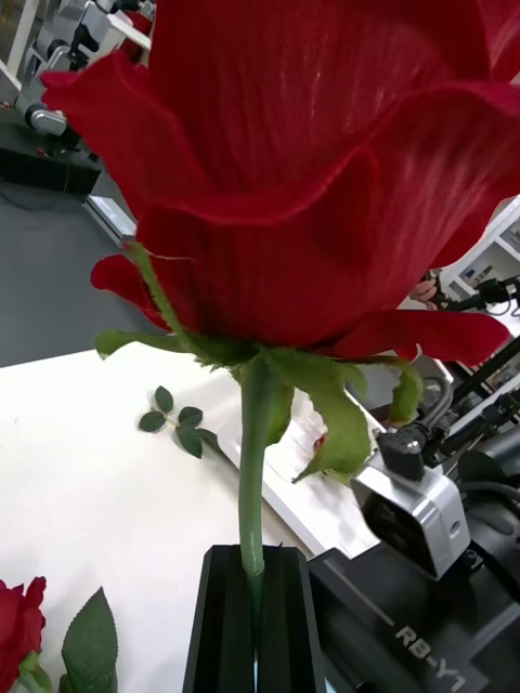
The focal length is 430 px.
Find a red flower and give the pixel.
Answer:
(326, 196)

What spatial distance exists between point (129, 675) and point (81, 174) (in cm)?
269.2

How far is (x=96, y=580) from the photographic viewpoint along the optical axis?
0.417m

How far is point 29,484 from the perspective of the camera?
444 millimetres

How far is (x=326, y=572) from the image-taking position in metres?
0.211

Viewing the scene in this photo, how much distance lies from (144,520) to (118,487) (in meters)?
0.049

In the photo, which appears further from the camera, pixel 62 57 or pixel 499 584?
pixel 62 57

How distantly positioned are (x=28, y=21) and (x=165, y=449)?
403.6 cm

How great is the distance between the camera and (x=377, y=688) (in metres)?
0.176

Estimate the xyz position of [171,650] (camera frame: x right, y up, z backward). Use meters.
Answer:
(-0.084, -0.298, -0.411)

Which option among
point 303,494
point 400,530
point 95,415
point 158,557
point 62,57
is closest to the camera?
point 400,530

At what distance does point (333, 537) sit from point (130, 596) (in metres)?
0.332

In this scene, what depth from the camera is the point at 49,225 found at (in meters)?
2.211

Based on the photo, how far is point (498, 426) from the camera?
0.981m

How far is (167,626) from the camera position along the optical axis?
0.425 m

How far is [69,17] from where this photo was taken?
2.073 metres

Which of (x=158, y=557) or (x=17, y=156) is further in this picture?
(x=17, y=156)

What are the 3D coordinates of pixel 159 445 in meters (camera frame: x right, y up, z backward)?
(-0.136, -0.138, -0.591)
